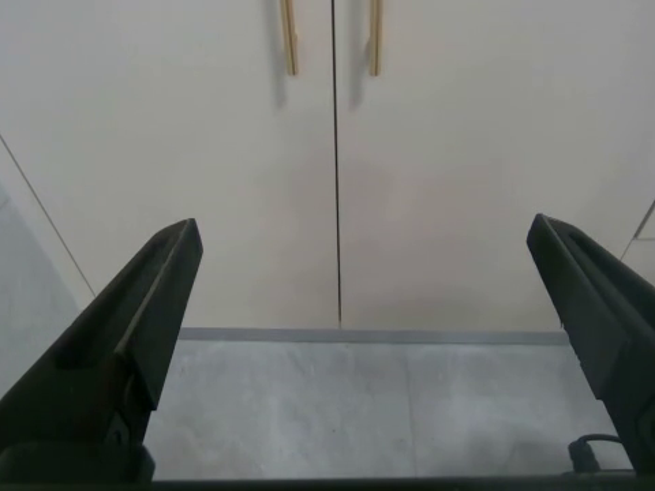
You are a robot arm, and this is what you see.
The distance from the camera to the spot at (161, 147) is 0.515 meters.
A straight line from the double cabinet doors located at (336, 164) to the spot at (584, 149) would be 0.280 meters long.
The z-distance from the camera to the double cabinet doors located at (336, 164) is 0.525 meters.
